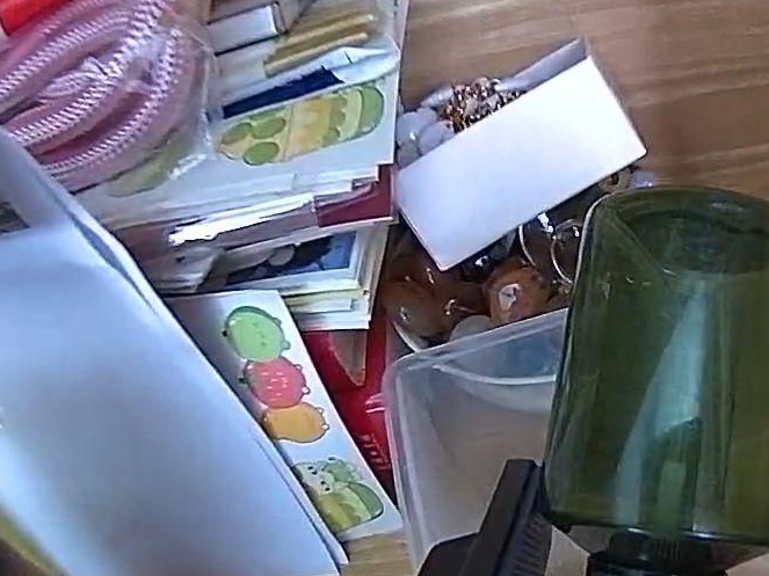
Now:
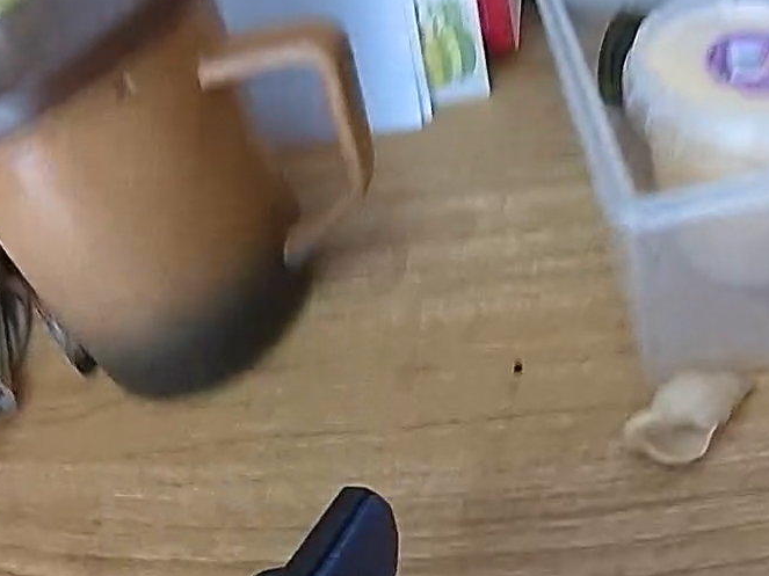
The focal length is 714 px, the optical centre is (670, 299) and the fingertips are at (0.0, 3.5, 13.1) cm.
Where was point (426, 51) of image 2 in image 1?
[320, 505]
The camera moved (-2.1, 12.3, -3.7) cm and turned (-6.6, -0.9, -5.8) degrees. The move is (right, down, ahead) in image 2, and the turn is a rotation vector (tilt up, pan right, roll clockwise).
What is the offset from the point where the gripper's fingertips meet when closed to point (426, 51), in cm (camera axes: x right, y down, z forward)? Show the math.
Match in image 1: (320, 505)
Lens distortion: too large to triangulate
Depth ≈ 24.6 cm
Right of the camera ≈ -9.2 cm
Down from the camera ≈ -9.3 cm
Offset = (right, down, depth) - fingertips = (-9.2, -9.3, 24.6) - (0.0, 3.5, 13.1) = (-9.2, -12.8, 11.5) cm
Between the fingers? no
